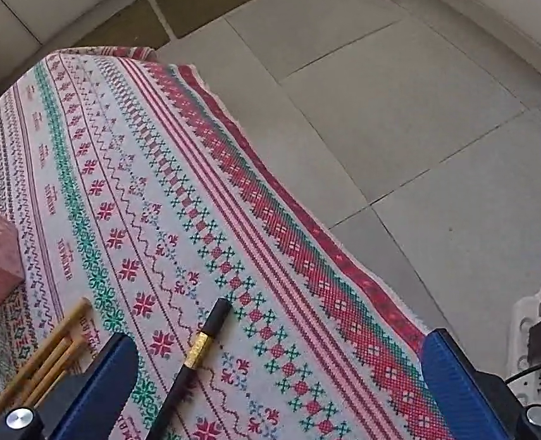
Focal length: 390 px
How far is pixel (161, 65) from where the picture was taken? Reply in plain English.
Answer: Estimated at 35.6 cm.
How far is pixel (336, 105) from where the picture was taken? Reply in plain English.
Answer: Estimated at 59.1 cm.
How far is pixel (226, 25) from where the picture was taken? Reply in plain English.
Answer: Estimated at 79.7 cm.
